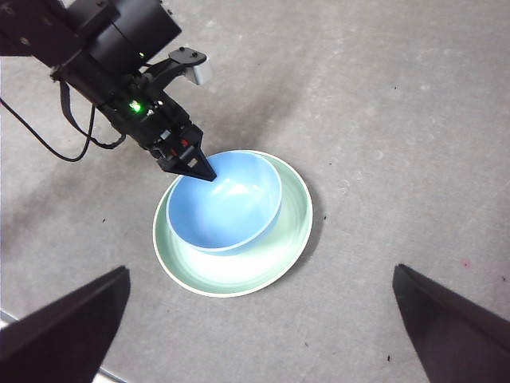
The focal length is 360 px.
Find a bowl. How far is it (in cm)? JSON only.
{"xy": [221, 215], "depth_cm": 46.3}
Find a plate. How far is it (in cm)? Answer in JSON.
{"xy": [243, 273], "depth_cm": 42.2}
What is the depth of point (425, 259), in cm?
39.9
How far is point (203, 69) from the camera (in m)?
0.37
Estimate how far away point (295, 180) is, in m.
0.46
